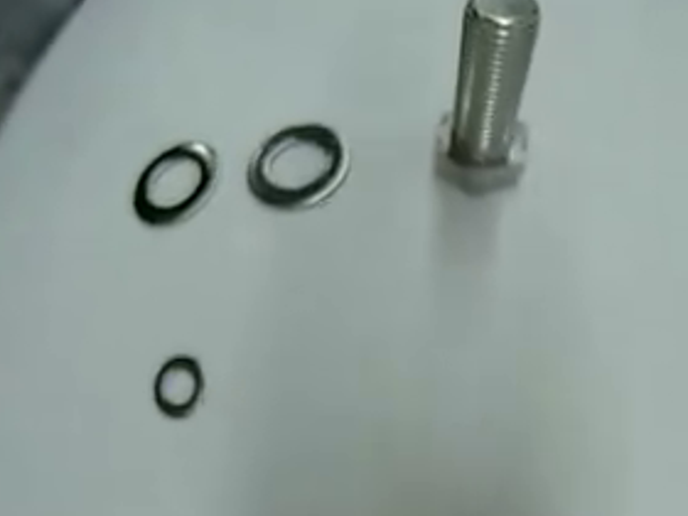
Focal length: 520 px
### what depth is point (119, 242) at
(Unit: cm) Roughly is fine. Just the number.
18

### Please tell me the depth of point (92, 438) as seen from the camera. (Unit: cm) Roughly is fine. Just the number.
15

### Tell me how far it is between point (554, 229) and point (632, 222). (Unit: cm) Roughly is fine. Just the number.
3

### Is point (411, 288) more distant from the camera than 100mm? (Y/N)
Y

